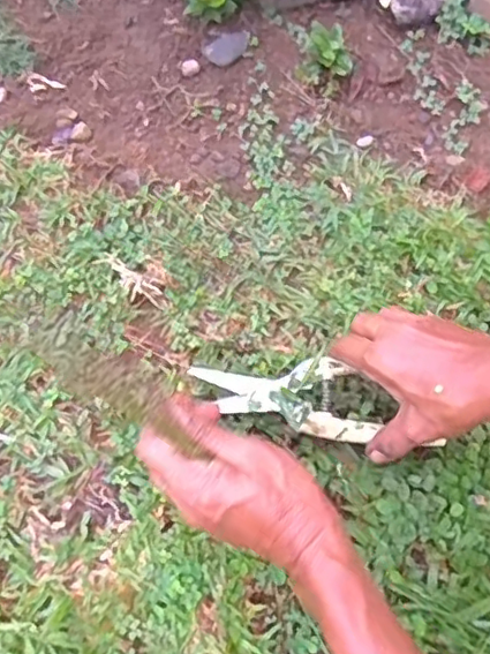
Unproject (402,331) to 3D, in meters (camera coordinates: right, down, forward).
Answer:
(0.103, 0.003, 0.443)

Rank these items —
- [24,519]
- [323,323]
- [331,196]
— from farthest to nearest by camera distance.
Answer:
1. [331,196]
2. [323,323]
3. [24,519]

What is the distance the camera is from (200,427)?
15.62 inches

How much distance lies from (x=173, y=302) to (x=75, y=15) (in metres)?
0.38

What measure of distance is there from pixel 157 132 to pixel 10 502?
37.1 centimetres

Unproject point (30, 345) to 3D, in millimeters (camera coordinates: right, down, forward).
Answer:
(-173, 14, 543)

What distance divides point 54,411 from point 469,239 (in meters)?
0.38

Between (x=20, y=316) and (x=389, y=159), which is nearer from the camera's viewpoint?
(x=20, y=316)

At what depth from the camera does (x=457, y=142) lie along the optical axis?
2.148 ft

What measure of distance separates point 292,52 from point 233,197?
18.5cm

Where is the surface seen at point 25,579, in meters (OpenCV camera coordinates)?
(-0.150, 0.172, 0.472)

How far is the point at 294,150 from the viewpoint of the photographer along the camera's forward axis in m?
0.64

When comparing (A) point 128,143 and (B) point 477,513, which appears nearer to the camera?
(B) point 477,513

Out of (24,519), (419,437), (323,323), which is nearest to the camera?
(419,437)

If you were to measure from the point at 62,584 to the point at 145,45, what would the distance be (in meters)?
0.53

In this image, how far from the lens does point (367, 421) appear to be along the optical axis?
493 millimetres

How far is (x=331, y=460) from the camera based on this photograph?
0.50m

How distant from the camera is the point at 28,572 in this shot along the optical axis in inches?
18.68

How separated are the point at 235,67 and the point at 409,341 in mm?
395

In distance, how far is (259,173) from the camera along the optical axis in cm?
63.3

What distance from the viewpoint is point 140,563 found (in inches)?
18.70

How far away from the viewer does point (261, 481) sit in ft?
1.24
